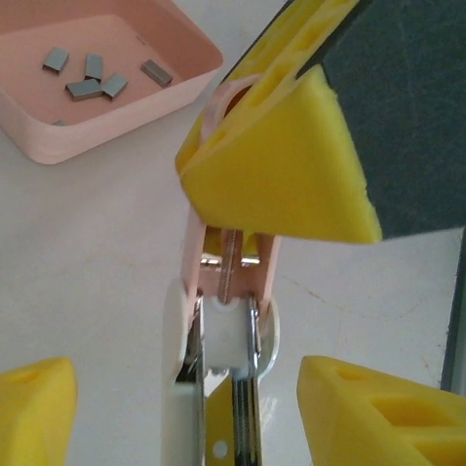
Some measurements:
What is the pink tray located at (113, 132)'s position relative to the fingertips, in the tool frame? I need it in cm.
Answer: You'd move 4.9 cm left, 2.0 cm up and 19.9 cm forward.
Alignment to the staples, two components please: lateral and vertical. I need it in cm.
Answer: Go 7.4 cm left and 4.5 cm up.
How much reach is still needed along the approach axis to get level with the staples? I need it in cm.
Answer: 22.9 cm or so.
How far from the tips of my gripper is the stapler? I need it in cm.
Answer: The stapler is 0.3 cm away.
